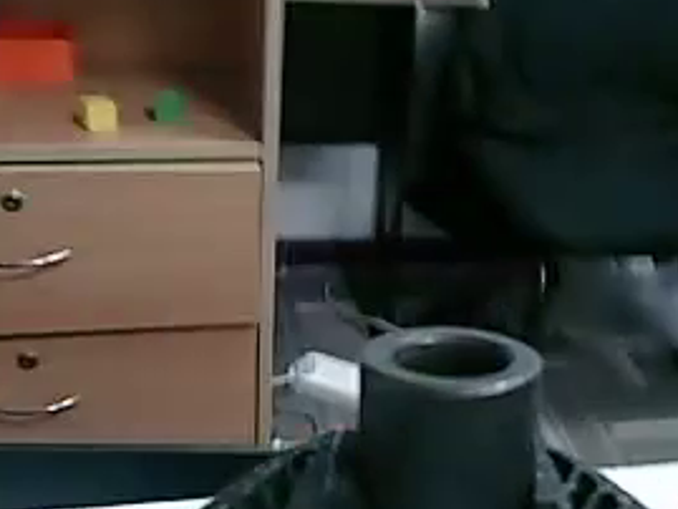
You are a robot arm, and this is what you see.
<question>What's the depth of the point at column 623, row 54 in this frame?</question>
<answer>About 1.94 m</answer>
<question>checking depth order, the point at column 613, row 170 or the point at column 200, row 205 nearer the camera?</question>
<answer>The point at column 200, row 205</answer>
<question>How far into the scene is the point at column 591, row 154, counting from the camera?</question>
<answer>About 1.93 m</answer>
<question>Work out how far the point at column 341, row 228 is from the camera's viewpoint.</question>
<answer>About 2.37 m</answer>
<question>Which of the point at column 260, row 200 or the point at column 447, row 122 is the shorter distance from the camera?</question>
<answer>The point at column 260, row 200</answer>
